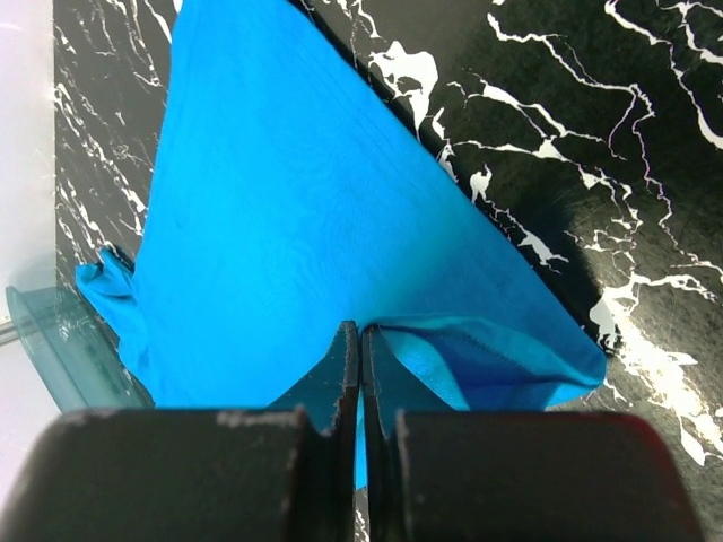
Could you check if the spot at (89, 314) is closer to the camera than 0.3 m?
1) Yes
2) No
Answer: 2
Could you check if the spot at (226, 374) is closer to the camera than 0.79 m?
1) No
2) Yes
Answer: 2
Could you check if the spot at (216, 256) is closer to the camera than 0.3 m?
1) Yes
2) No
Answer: 2
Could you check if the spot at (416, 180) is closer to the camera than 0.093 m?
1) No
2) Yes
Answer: 1
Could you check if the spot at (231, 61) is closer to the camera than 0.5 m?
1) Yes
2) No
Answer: 1
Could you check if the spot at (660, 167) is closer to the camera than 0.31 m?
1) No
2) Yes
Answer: 2
